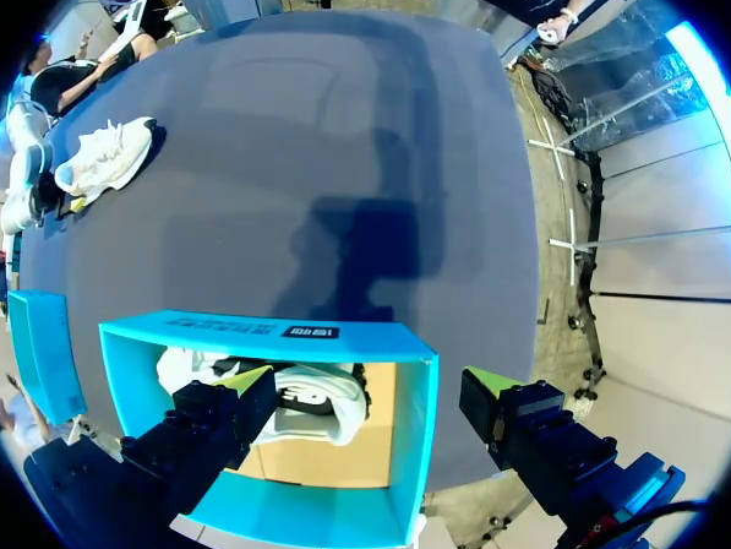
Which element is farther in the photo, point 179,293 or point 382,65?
point 382,65

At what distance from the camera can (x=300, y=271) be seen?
0.330 metres

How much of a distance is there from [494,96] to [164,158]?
1.988 ft

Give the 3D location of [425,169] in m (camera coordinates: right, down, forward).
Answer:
(0.086, -0.150, 0.344)

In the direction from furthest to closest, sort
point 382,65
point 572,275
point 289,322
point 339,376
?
point 572,275 > point 382,65 > point 289,322 > point 339,376

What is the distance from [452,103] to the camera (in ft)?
1.146

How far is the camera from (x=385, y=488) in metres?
0.326

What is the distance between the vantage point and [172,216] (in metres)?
0.316

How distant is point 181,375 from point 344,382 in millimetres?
215

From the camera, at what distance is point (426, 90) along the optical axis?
34.6 cm

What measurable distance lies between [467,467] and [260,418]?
452 mm

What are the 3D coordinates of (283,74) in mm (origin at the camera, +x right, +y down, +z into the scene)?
(-143, -342, 329)

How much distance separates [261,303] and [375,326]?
15.4 centimetres

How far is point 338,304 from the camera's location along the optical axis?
13.12 inches

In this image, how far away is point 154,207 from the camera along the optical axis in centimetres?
31.3

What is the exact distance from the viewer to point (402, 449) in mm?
278

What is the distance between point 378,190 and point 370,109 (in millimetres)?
139

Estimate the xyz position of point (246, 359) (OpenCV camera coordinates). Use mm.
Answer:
(-135, 97, 262)

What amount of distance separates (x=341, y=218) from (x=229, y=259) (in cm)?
16.5

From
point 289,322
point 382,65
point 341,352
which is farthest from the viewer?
point 382,65

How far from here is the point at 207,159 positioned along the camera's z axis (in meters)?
0.321

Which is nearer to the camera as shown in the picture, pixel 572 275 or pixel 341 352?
pixel 341 352
